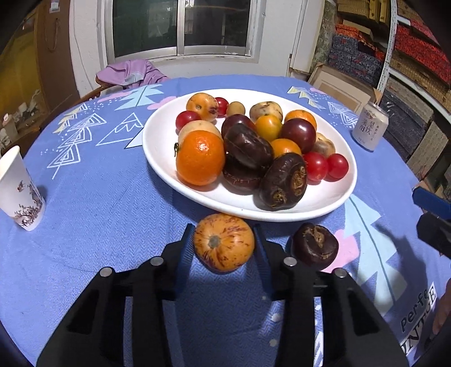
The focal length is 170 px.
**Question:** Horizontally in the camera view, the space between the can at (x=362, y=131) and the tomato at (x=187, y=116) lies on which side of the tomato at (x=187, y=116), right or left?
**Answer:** right

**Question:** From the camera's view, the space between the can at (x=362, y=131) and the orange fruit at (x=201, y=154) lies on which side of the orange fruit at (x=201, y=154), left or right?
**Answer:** right

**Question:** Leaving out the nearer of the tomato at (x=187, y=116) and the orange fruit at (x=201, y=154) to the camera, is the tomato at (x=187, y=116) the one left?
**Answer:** yes

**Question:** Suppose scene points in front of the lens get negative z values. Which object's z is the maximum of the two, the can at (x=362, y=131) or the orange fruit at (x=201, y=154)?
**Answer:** the orange fruit

